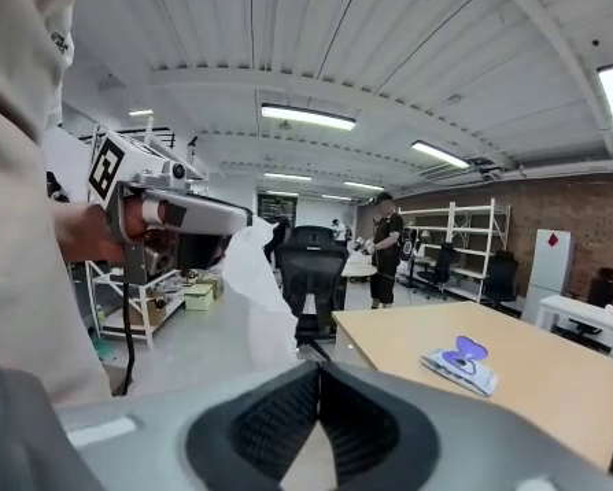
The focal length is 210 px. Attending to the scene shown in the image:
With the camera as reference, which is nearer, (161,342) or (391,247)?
(161,342)

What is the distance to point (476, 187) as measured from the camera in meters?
3.986

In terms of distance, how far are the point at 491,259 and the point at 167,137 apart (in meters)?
8.504

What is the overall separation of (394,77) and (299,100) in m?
1.385

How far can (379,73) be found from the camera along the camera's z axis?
1941 millimetres

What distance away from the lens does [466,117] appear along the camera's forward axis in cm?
227.1

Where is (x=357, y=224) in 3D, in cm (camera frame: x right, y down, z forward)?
(153.5, -65.6, 612.9)

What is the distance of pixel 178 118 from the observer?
2965 mm

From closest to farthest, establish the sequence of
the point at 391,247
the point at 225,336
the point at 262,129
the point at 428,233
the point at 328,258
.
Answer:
the point at 328,258 < the point at 225,336 < the point at 391,247 < the point at 262,129 < the point at 428,233

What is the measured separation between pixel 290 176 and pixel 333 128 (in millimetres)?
2143

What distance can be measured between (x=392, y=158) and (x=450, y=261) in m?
2.772

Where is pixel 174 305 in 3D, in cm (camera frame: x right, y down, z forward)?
(-166.7, 72.8, 231.3)

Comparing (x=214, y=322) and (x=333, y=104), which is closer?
(x=214, y=322)

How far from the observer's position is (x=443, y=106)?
2.219 metres

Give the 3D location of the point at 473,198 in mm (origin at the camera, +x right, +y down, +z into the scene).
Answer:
(4035, -1215, 4084)

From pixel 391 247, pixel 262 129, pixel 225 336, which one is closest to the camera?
pixel 225 336

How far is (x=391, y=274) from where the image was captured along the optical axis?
254.9 centimetres

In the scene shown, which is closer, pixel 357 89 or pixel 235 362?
pixel 235 362

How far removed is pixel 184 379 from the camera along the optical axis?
134.7 cm

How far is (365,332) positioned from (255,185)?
5706 mm

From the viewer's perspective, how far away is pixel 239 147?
466.7 cm

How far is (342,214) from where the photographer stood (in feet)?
19.884

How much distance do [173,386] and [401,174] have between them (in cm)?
636.0
